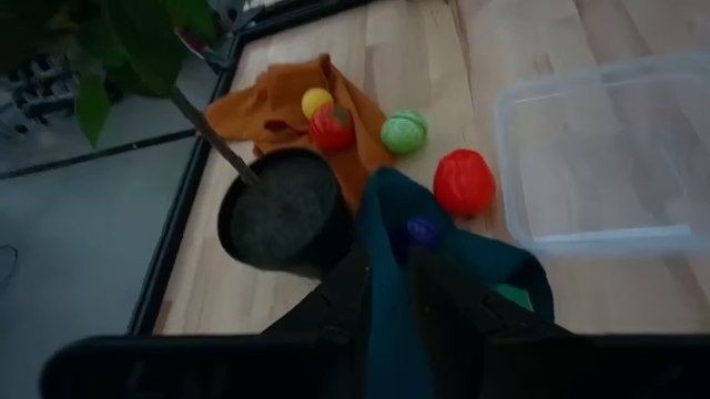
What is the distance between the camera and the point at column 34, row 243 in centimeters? 220.3 centimetres
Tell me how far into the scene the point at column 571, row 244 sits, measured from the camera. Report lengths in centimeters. 30.9 centimetres
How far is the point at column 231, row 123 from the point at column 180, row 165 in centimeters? 176.5 centimetres
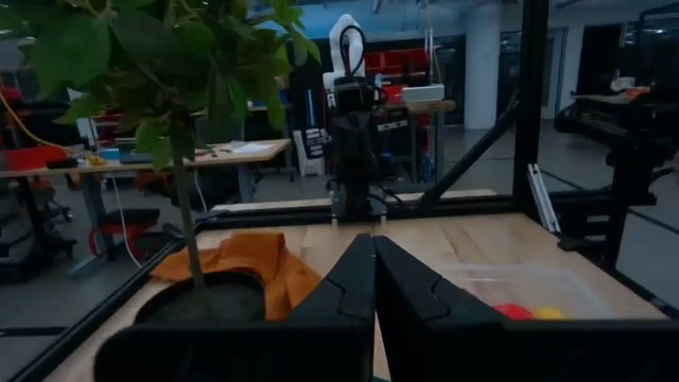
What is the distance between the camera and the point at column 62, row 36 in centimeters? 18.8 centimetres
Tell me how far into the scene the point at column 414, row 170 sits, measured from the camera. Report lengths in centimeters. 357.2 centimetres
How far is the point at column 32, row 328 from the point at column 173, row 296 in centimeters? 242.5 centimetres
